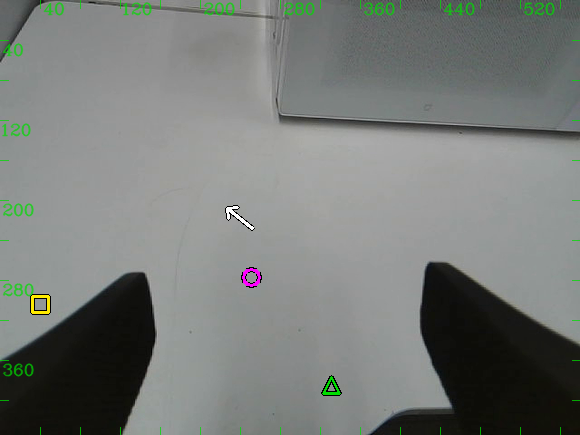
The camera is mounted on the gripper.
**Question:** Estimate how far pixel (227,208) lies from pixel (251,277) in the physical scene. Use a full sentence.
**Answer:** The Euclidean distance from pixel (251,277) to pixel (227,208) measures 8.2 cm.

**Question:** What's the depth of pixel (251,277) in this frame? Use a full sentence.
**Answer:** The depth of pixel (251,277) is 39.9 cm.

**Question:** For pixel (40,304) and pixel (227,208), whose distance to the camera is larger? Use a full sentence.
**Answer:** Between pixel (40,304) and pixel (227,208), the one lying at greater depth is pixel (227,208).

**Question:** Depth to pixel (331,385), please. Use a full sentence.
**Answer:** From where the picture was taken, pixel (331,385) is about 34.5 cm away.

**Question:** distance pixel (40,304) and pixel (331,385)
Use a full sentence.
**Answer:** The direct distance between pixel (40,304) and pixel (331,385) works out to 24.3 cm.

